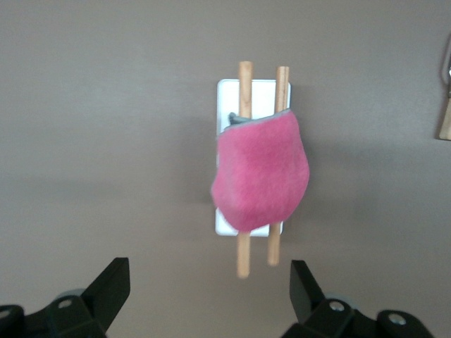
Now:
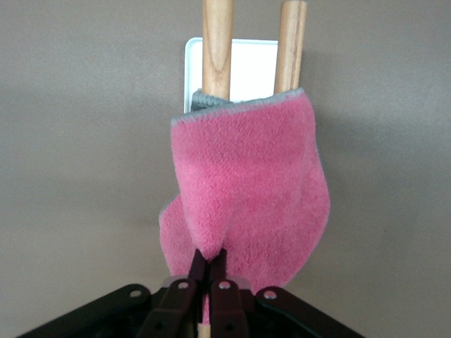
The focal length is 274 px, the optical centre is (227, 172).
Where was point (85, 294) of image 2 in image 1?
[147, 254]
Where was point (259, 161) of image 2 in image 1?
[268, 146]
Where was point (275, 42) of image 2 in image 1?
[274, 81]
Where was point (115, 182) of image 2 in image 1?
[170, 172]
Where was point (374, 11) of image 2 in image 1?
[334, 60]
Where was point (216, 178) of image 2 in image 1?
[247, 154]
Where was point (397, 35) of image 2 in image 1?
[350, 74]
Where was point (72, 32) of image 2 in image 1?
[147, 77]
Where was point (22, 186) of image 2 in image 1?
[108, 177]
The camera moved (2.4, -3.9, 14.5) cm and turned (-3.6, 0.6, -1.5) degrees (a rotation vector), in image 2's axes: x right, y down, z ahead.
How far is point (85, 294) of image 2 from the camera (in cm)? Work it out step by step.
In image 1: (147, 254)
Lens distortion: small
Corrected for the turn = (147, 254) rotated by (3.6, -0.6, 1.5) degrees = (143, 234)
Shift in y = 234 − 294 = -60 px
Pixels from centre = 234 − 172 = 62 px
Depth = (focal length × move down − pixels from centre × move ahead) ÷ shift = (274 × (-3.9) − 62 × 14.5) ÷ (-60) = (-1068.6 − 899) ÷ (-60) = -1967.6 ÷ (-60) = 32.8 cm
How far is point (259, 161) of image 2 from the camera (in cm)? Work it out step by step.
In image 1: (268, 146)
Lens distortion: small
Corrected for the turn = (268, 146) rotated by (3.6, -0.6, 1.5) degrees = (266, 130)
Shift in y = 130 − 161 = -31 px
Pixels from centre = 130 − 172 = -42 px
Depth = (focal length × move down − pixels from centre × move ahead) ÷ shift = (274 × (-3.9) − (-42) × 14.5) ÷ (-31) = (-1068.6 − (-609)) ÷ (-31) = -459.6 ÷ (-31) = 14.8 cm
